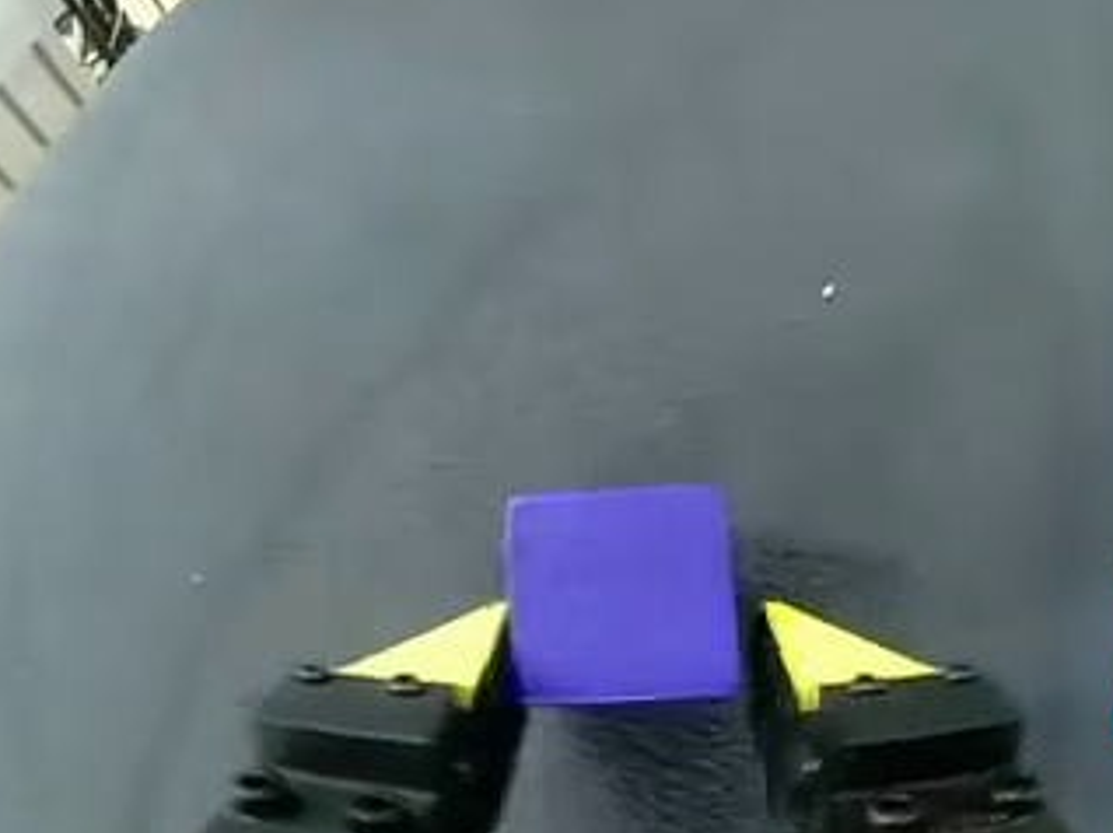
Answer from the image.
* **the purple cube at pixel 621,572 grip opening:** 1 in
